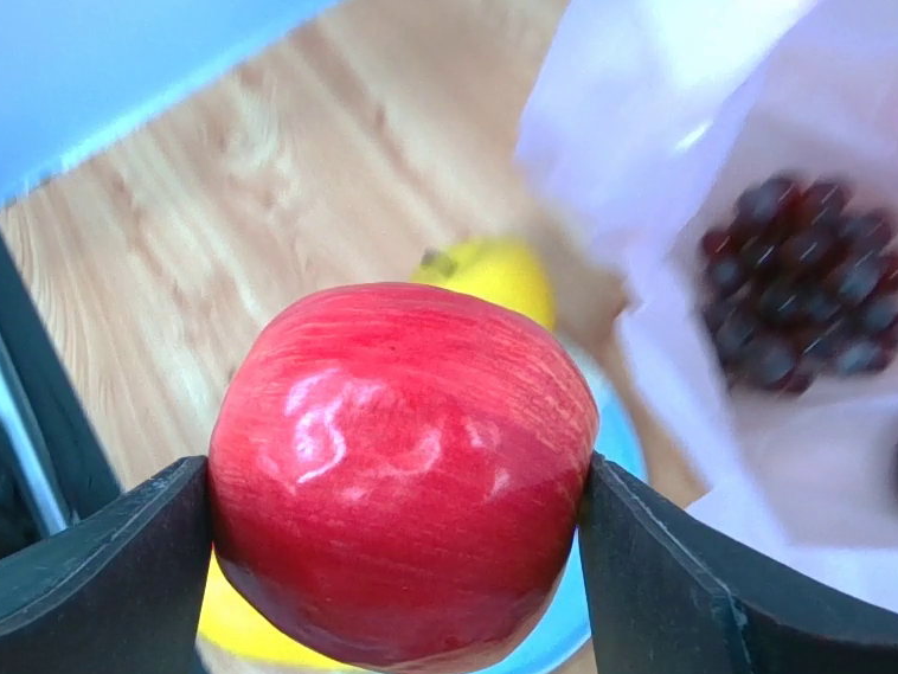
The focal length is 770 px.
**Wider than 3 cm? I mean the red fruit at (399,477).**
Yes.

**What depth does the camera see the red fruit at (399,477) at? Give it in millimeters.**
About 118 mm.

